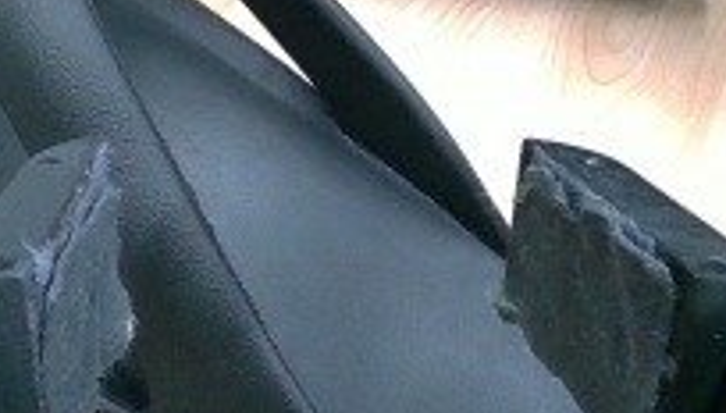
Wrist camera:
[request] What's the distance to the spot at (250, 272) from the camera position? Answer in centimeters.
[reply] 17.6 cm.
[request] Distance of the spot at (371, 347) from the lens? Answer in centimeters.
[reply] 17.7 cm.
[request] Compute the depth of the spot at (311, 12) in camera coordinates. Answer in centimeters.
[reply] 18.7 cm.
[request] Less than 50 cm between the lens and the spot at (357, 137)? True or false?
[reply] True.
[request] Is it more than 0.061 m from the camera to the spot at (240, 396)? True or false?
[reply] True.
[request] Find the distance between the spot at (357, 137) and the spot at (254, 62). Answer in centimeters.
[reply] 3.3 cm.
